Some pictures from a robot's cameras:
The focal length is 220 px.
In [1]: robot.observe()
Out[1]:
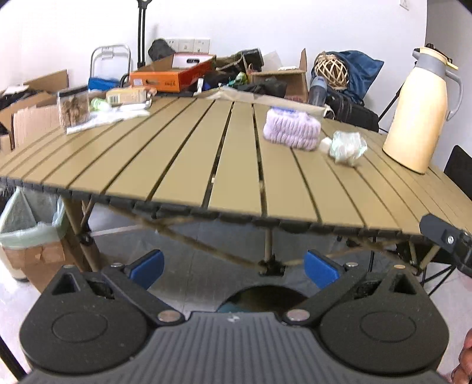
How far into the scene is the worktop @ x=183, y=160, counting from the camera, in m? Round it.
0.30 m
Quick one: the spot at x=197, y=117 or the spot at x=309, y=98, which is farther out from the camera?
The spot at x=309, y=98
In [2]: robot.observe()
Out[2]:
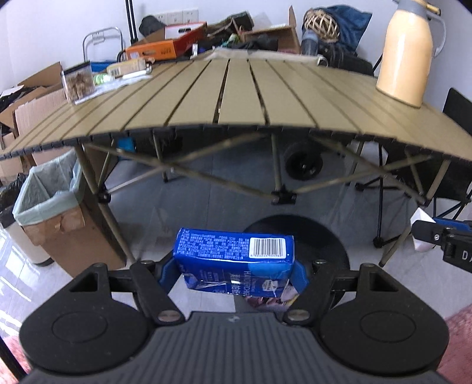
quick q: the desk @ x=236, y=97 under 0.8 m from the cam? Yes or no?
Yes
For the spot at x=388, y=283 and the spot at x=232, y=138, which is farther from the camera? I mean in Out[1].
The spot at x=232, y=138
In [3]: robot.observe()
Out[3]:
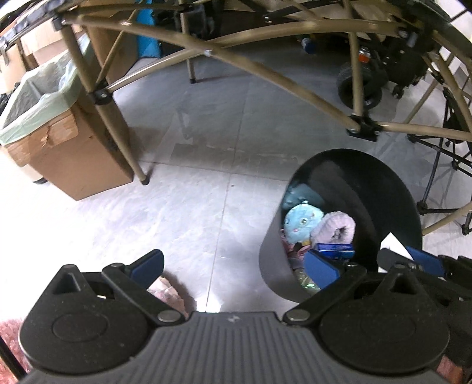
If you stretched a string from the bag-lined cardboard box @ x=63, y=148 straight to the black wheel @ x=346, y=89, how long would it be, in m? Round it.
0.84 m
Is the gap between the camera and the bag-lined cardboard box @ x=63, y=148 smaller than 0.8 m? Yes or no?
Yes
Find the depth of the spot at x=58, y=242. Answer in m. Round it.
0.48 m
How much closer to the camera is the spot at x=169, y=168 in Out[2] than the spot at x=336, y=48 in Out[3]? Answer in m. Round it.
0.51 m
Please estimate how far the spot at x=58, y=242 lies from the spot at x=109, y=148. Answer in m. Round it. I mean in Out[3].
0.34 m
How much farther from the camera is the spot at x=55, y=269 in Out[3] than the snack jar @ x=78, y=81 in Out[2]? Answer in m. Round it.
0.06 m
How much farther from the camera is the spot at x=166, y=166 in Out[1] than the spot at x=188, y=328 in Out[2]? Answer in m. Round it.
0.23 m
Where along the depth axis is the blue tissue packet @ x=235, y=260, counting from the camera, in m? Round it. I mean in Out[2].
0.12 m
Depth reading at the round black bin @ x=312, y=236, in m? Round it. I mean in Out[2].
0.45 m
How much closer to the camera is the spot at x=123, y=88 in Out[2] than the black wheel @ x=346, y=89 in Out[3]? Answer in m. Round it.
0.20 m
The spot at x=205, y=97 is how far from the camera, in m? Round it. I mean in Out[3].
0.69 m
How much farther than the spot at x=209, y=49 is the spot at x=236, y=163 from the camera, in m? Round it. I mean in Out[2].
0.33 m
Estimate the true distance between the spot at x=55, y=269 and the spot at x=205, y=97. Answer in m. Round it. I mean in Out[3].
0.73 m
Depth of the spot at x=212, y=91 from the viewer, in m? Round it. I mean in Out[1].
0.69 m
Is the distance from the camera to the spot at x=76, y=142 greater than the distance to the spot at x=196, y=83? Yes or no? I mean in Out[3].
No
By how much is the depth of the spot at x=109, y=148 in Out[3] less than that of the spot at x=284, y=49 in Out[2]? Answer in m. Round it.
0.29 m
